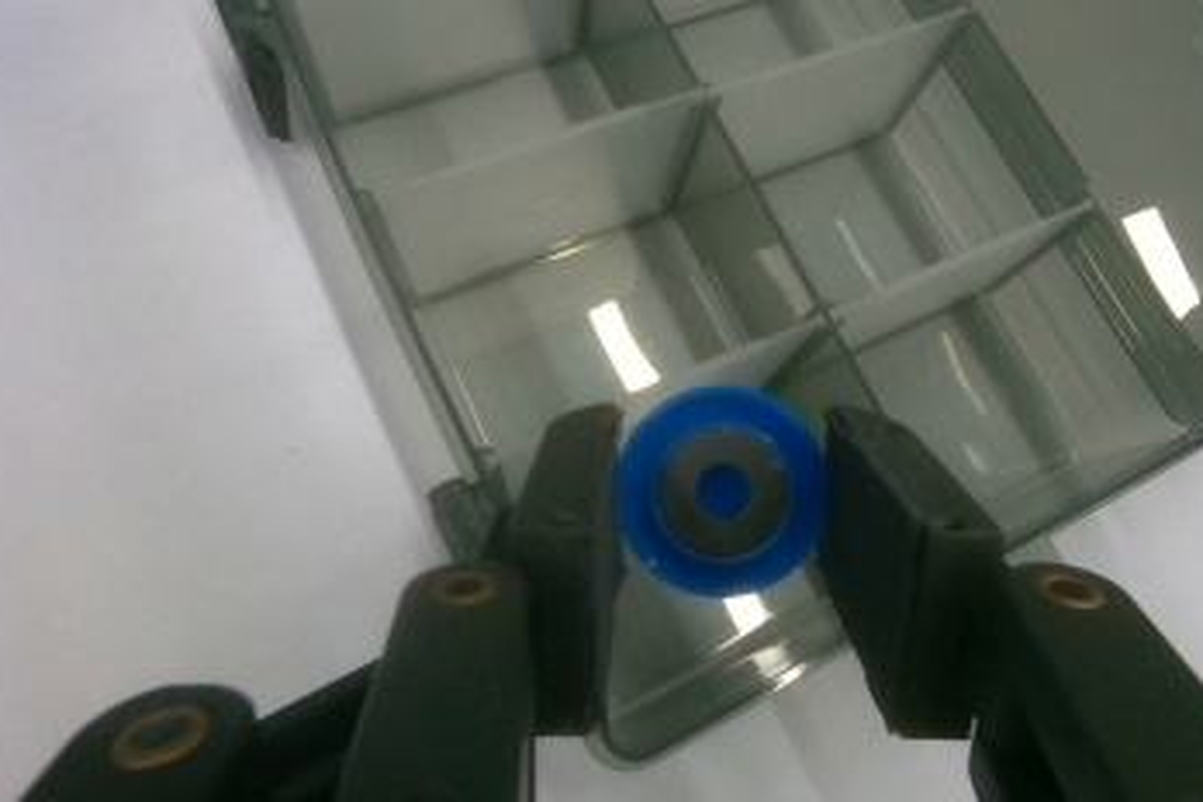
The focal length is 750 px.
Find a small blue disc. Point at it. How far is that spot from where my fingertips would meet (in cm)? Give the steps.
Where the fingertips would meet: at (711, 458), depth ~ 11.2 cm
Small blue disc: at (710, 416), depth ~ 9.0 cm
Forward = object depth - fingertip depth = 9.0 - 11.2 = -2.2 cm
Right of the fingertips ~ -0.2 cm
Down from the fingertips ~ -0.6 cm
Straight-line distance = sqrt(forward**2 + right**2 + down**2) = sqrt((-2.2)**2 + (-0.2)**2 + (-0.6)**2) = 2.3 cm
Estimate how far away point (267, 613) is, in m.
0.143
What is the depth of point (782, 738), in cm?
15.2
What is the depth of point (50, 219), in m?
0.156
